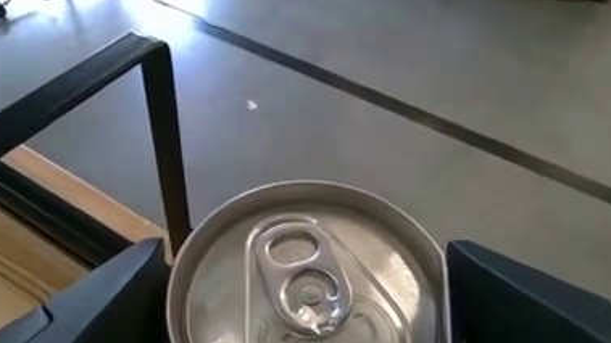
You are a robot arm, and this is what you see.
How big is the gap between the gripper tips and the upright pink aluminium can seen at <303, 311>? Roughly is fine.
2cm
